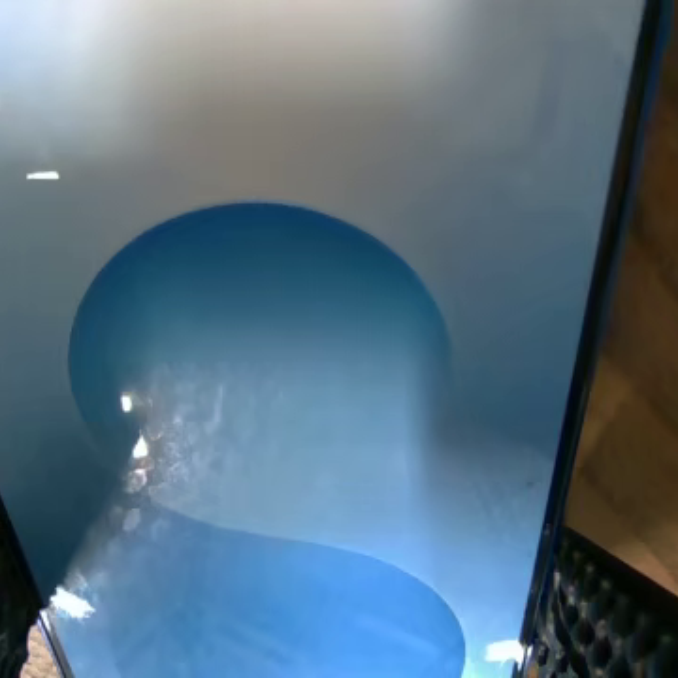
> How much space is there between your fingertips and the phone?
Close to 2.2 in.
